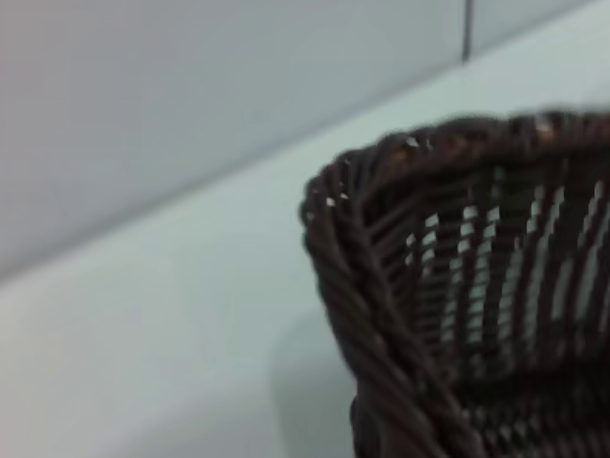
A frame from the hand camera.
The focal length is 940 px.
What is the distance between the camera and the point at column 110, row 454? Use cm.
42.0
Locate a wall and estimate the distance from the camera (cm).
column 124, row 48, 44.2 centimetres
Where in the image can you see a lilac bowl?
Can't see any lilac bowl.
